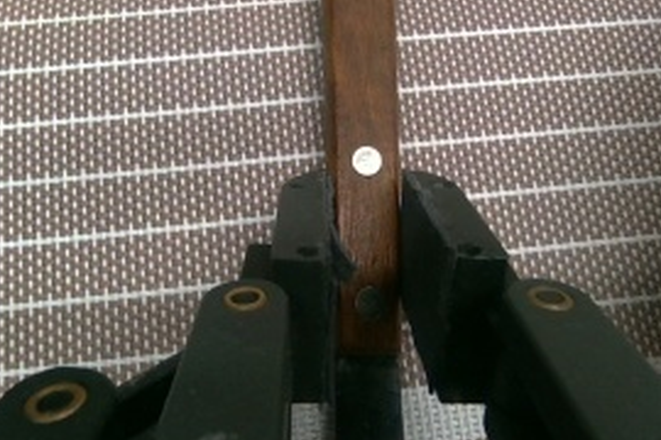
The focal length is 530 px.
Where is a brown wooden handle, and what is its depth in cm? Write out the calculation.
Pixel: (358, 28)
Edges: (326, 136), (397, 134)
Apparent size = √((397 - 326)² + (136 - 134)²) = 71 px
Real size ≈ 1.3 cm
Distance from the camera = focal length × real size / apparent size = 530 × 1.3 / 71 = 9.7 cm
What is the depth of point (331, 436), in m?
0.089
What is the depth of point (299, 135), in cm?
11.9
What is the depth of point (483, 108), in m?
0.122
